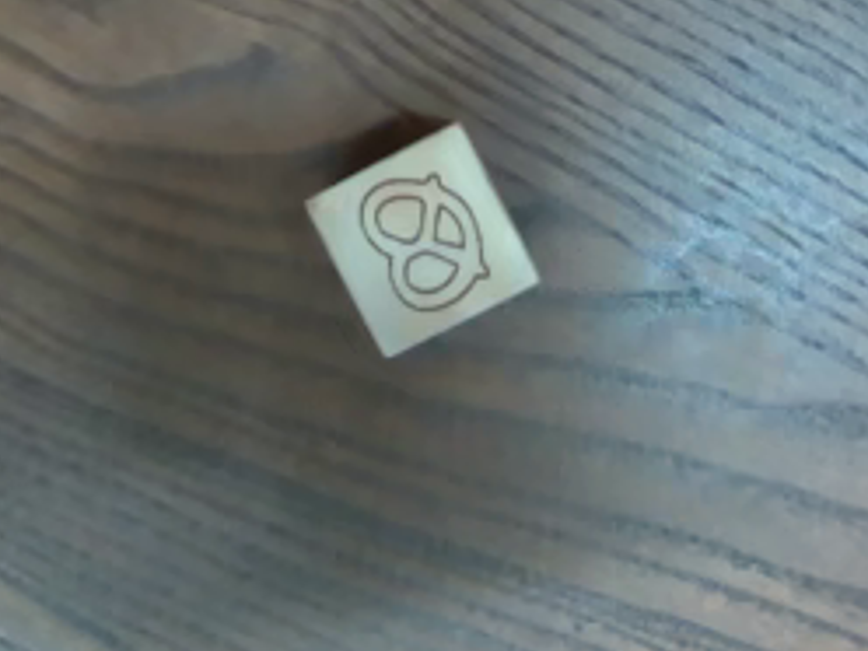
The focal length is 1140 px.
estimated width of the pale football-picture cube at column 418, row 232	0.029 metres.
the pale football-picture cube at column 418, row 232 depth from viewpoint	0.190 metres.
